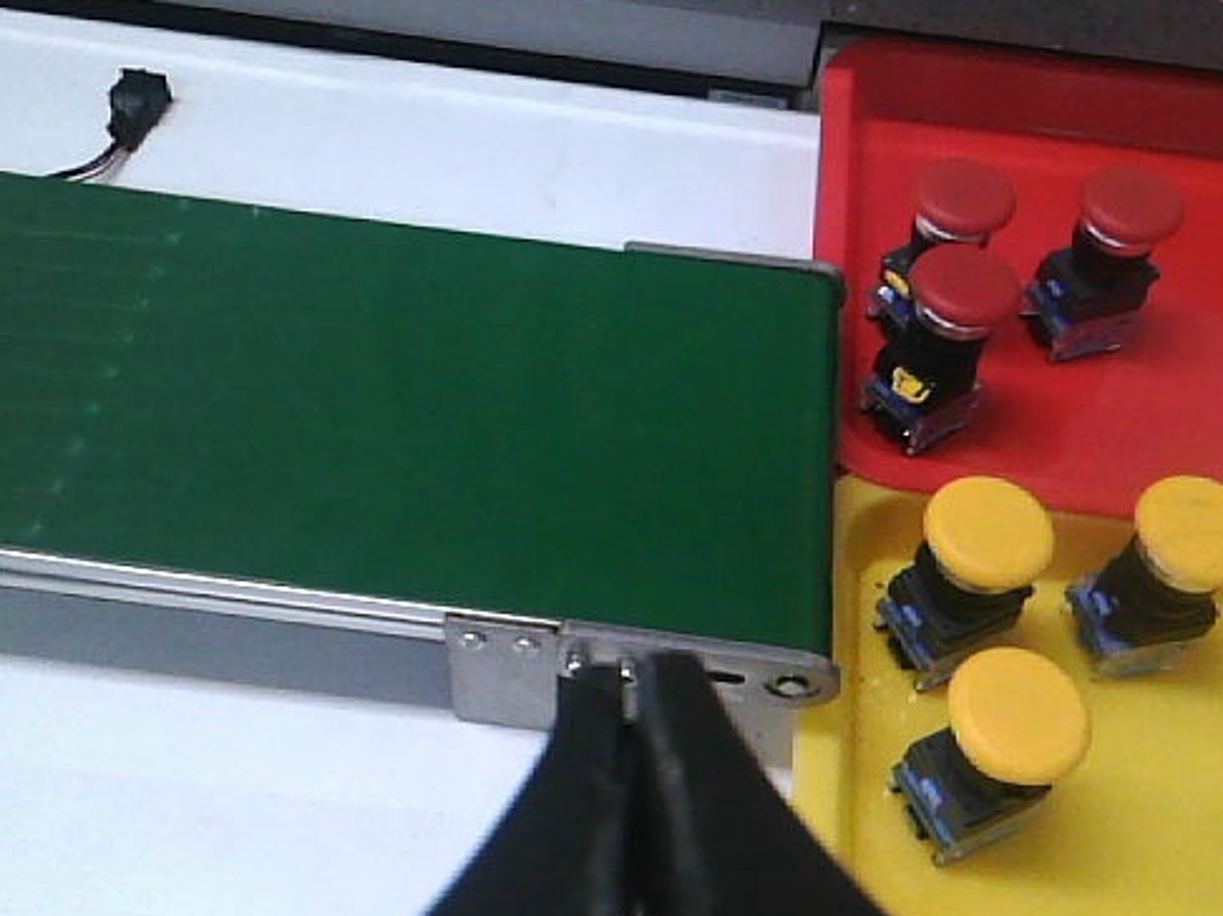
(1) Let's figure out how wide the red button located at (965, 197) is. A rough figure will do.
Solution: 35 mm
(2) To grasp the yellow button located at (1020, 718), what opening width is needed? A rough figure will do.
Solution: 36 mm
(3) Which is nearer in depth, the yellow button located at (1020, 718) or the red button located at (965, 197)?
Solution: the yellow button
